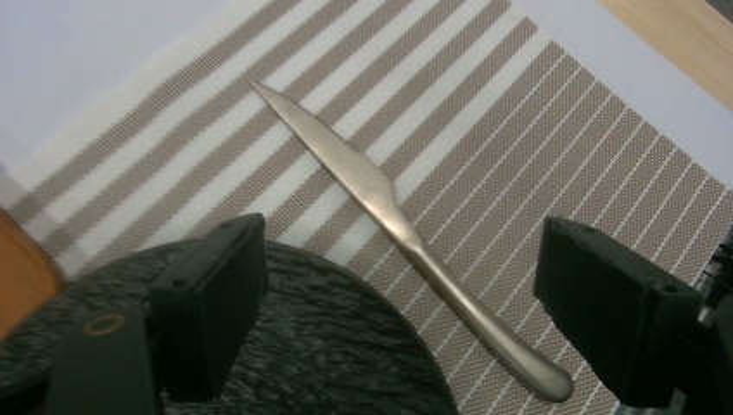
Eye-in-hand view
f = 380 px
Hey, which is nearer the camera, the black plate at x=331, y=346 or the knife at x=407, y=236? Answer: the black plate
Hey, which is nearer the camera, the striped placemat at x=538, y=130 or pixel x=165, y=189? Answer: pixel x=165, y=189
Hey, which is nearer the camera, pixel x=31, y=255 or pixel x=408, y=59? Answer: pixel x=31, y=255
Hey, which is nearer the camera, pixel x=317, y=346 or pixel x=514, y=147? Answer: pixel x=317, y=346
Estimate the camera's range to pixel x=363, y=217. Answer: 7.8 in
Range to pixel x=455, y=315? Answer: 7.5 in
